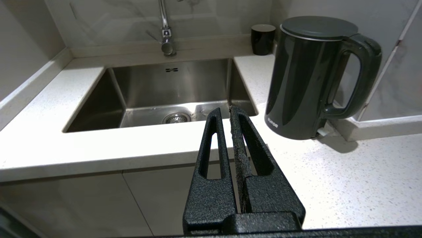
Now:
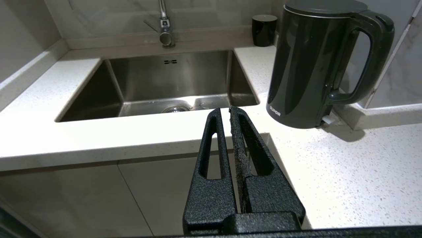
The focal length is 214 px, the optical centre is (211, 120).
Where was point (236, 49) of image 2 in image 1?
[235, 57]
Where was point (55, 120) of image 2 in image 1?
[62, 130]
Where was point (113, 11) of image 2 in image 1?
[116, 21]
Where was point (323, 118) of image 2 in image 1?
[318, 130]
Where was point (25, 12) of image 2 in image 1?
[32, 23]
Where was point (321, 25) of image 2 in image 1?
[315, 46]
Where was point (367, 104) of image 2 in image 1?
[360, 117]
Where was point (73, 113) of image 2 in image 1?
[78, 123]
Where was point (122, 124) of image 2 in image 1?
[125, 135]
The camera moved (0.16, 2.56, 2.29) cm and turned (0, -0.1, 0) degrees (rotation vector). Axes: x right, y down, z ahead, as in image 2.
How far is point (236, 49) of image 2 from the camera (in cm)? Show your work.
Match in image 1: (235, 57)
Lens distortion: small
Corrected for the turn = (235, 57) rotated by (0, 0.1, 0) degrees = (235, 57)
Disparity in y = 57 − 49 = 8 px, too small to triangulate
Depth by eye ≈ 80.8 cm
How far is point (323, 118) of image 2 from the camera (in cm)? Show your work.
Match in image 1: (318, 130)
Lens distortion: small
Corrected for the turn = (318, 130) rotated by (0, 0.1, 0) degrees = (318, 130)
Disparity in y = 130 − 118 = 12 px
Pixels from centre = 130 − 120 = 10 px
Depth = (focal length × move down − pixels from centre × move ahead) / disparity = (214 × 2.56 − 10 × 2.29) / 12 = (547.84 − 22.9) / 12 = 524.94 / 12 = 43.7 cm
